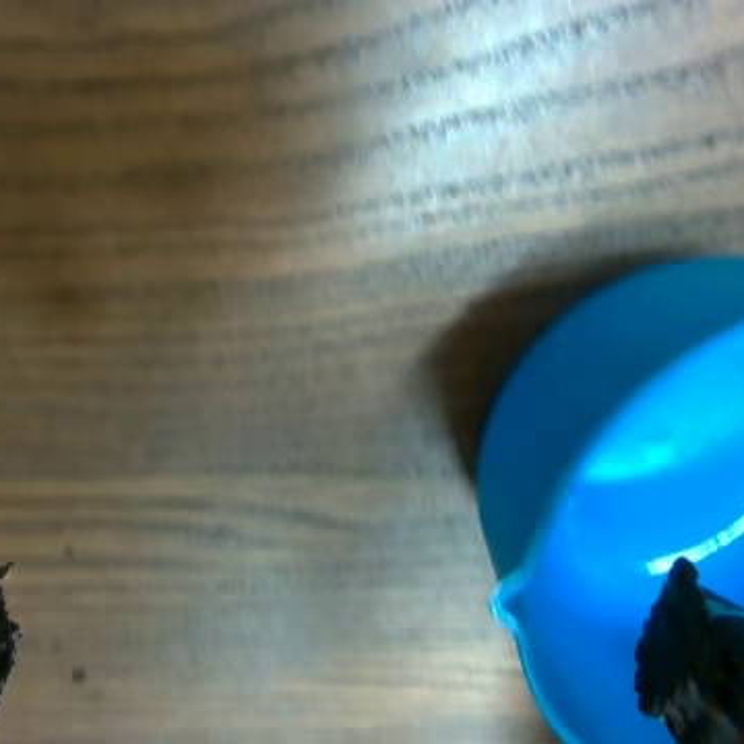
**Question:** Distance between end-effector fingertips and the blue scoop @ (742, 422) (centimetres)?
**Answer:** 9.5 cm away.

